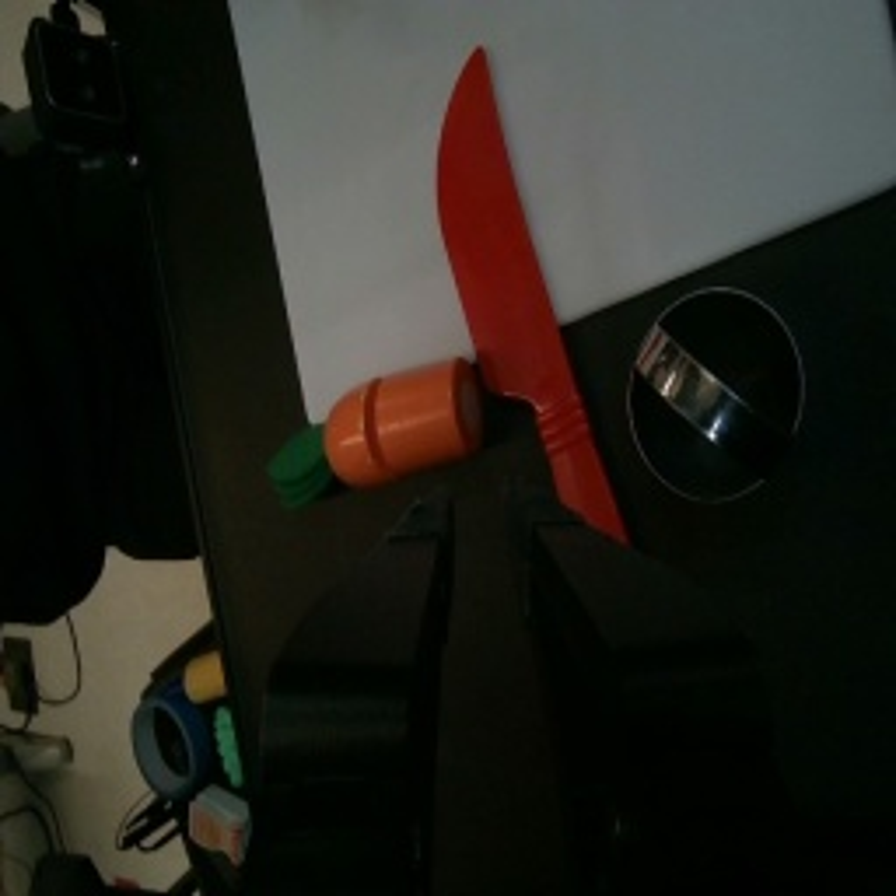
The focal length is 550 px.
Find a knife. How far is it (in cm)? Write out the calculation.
Position in the image: (505, 299)
Endpoints: (465, 320), (546, 297)
Size in the image = √((546 - 465)² + (320 - 297)²) = 84 px
Real size ≈ 3.7 cm
Depth = focal length × real size / size in the image = 550 × 3.7 / 84 = 24.2 cm
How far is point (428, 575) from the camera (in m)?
0.10
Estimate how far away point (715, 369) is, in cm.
20.1
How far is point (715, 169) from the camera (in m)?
0.20
